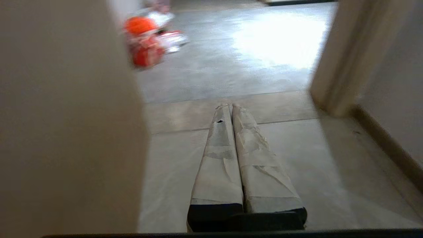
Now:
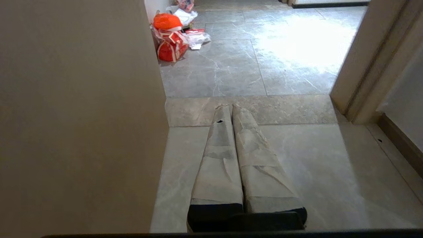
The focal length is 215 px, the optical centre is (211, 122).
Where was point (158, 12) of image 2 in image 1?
[130, 15]
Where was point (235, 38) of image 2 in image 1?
[212, 38]
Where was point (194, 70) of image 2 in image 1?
[172, 74]
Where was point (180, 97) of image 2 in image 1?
[159, 102]
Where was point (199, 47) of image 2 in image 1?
[177, 49]
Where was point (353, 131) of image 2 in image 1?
[332, 125]
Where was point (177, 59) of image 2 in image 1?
[154, 63]
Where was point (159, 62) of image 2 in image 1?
[136, 67]
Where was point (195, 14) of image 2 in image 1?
[172, 15]
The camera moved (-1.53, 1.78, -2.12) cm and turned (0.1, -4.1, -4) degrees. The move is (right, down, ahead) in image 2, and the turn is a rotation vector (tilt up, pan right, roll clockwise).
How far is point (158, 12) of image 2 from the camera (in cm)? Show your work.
Match in image 1: (130, 15)
Lens distortion: small
With the camera's turn undone = (130, 15) rotated by (-0.1, 4.1, 4) degrees = (155, 13)
Shift in x = 155 − 158 = -3 px, too small to triangulate
Depth ≈ 162.1 cm
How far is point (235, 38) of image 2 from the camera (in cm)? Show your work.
Match in image 1: (212, 38)
Lens distortion: small
With the camera's turn undone = (212, 38) rotated by (-0.1, 4.1, 4) degrees = (233, 39)
Shift in x = 233 − 235 = -2 px, too small to triangulate
Depth ≈ 190.4 cm
